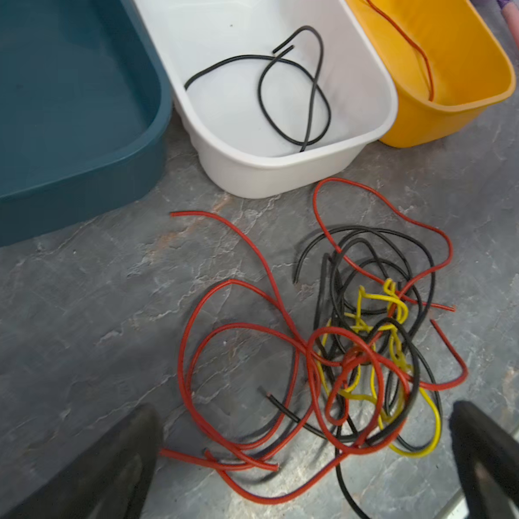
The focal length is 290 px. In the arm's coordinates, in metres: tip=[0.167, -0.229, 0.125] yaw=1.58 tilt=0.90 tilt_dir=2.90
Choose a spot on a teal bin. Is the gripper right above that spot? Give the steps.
Teal bin: pixel (26, 101)
Where the gripper would land: (246, 405)
Offset right in the image ≈ -0.170 m
Offset up in the image ≈ 0.188 m
Image right, in the arm's axes = (cos(yaw), sin(yaw)) = (cos(1.58), sin(1.58)) = (-0.009, 1.000)
Image up, in the arm's axes = (-sin(yaw), cos(yaw)) = (-1.000, -0.009)
Move = offset right · image right + offset up · image up = -0.170 · (-0.009, 1.000) + 0.188 · (-1.000, -0.009) = (-0.186, -0.172) m
Target = tip + move = (0.167, -0.229) + (-0.186, -0.172) = (-0.019, -0.401) m
Distance to move = √((-0.186)² + (-0.172)²) = 0.253 m
Lined up (within 0.02 m)? 0.253 ≥ 0.02, so no
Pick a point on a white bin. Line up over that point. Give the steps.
White bin: pixel (199, 31)
Where the gripper would land: (246, 405)
Offset right in the image ≈ -0.064 m
Offset up in the image ≈ 0.299 m
Image right, in the arm's axes = (cos(yaw), sin(yaw)) = (cos(1.58), sin(1.58)) = (-0.009, 1.000)
Image up, in the arm's axes = (-sin(yaw), cos(yaw)) = (-1.000, -0.009)
Move = offset right · image right + offset up · image up = -0.064 · (-0.009, 1.000) + 0.299 · (-1.000, -0.009) = (-0.298, -0.067) m
Target = tip + move = (0.167, -0.229) + (-0.298, -0.067) = (-0.131, -0.296) m
Distance to move = √((-0.298)² + (-0.067)²) = 0.305 m
Lined up already (within 0.02 m)? 0.305 ≥ 0.02, so no
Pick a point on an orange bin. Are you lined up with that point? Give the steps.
Orange bin: pixel (473, 74)
Where the gripper would land: (246, 405)
Offset right in the image ≈ 0.225 m
Offset up in the image ≈ 0.308 m
Image right, in the arm's axes = (cos(yaw), sin(yaw)) = (cos(1.58), sin(1.58)) = (-0.009, 1.000)
Image up, in the arm's axes = (-sin(yaw), cos(yaw)) = (-1.000, -0.009)
Move = offset right · image right + offset up · image up = 0.225 · (-0.009, 1.000) + 0.308 · (-1.000, -0.009) = (-0.310, 0.222) m
Target = tip + move = (0.167, -0.229) + (-0.310, 0.222) = (-0.143, -0.007) m
Distance to move = √((-0.310)² + 0.222²) = 0.381 m
Lined up (within 0.02 m)? 0.381 ≥ 0.02, so no
